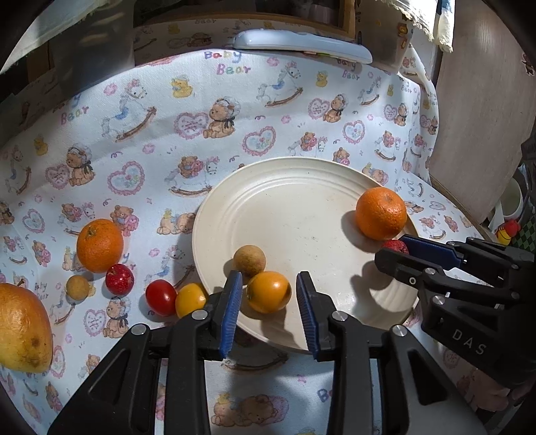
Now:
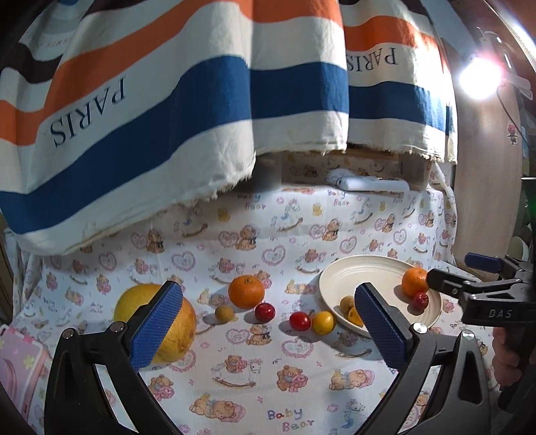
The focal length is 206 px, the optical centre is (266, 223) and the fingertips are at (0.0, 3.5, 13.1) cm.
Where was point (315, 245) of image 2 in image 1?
[193, 148]
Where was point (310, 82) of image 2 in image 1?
out of view
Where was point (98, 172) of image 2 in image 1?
out of view
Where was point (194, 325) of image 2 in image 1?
[41, 323]
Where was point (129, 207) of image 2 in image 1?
out of view
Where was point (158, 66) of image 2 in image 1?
out of view
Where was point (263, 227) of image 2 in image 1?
[93, 141]
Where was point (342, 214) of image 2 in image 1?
[239, 90]
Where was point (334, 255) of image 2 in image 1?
[234, 159]
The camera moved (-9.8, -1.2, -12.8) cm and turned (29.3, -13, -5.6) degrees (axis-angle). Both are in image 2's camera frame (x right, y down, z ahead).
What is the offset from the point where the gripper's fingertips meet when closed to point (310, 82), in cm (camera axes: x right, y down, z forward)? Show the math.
In image 1: out of view, so can't triangulate
Depth by eye ≈ 19.2 cm
Right of the camera ≈ 4.9 cm
Down from the camera ≈ -16.1 cm
Offset = (right, down, depth) - fingertips = (4.9, -16.1, 19.2) - (0.0, 3.5, 13.1) = (4.9, -19.6, 6.1) cm
If I closed now, would that point be between the fingertips? no
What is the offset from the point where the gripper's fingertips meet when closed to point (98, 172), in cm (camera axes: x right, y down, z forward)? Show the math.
In image 1: out of view, so can't triangulate
Depth by eye ≈ 17.0 cm
Right of the camera ≈ -19.1 cm
Down from the camera ≈ -5.8 cm
Offset = (right, down, depth) - fingertips = (-19.1, -5.8, 17.0) - (0.0, 3.5, 13.1) = (-19.1, -9.3, 3.9) cm
If I closed now, would that point be between the fingertips? no
